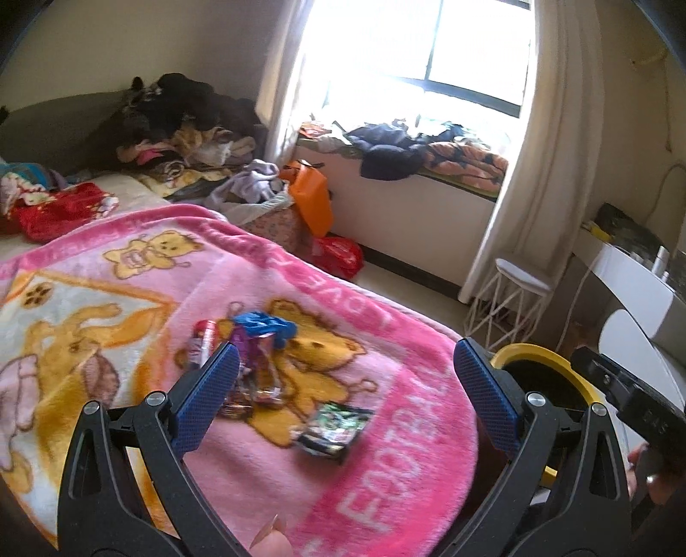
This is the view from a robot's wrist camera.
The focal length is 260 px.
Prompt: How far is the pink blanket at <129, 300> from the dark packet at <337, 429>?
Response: 13.3 inches

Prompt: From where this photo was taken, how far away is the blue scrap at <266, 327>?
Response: 11.3 inches

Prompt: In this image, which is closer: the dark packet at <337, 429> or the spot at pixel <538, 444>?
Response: The spot at pixel <538, 444>

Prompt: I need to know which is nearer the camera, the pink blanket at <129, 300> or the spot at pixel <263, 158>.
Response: The pink blanket at <129, 300>

